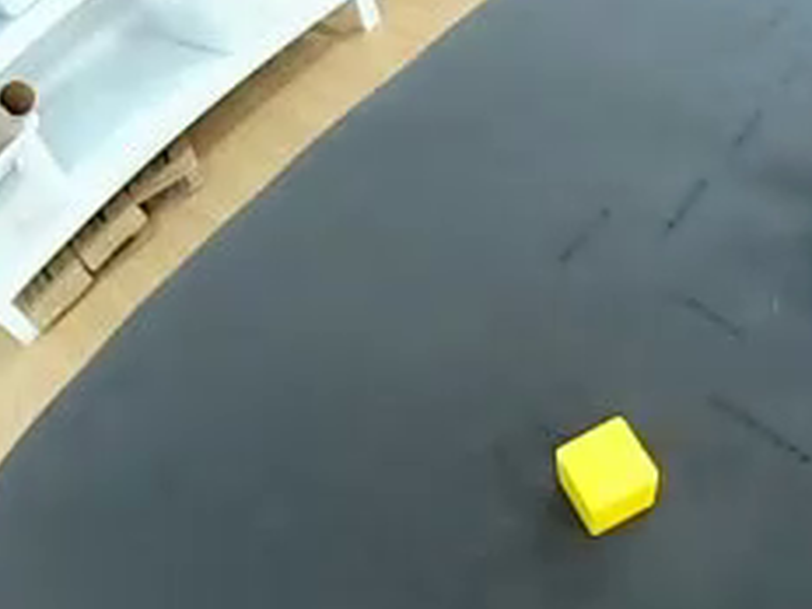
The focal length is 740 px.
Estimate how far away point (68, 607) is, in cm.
32.6
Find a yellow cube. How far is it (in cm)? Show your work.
Location: (607, 467)
Edges: (584, 432), (630, 515)
Size in pixels = sqrt((630 - 584)^2 + (515 - 432)^2) = 95 px
True size: about 3.7 cm
Depth = focal length * true size / size in pixels = 740 * 3.7 / 95 = 28.8 cm
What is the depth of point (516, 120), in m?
0.407
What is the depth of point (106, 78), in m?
1.550
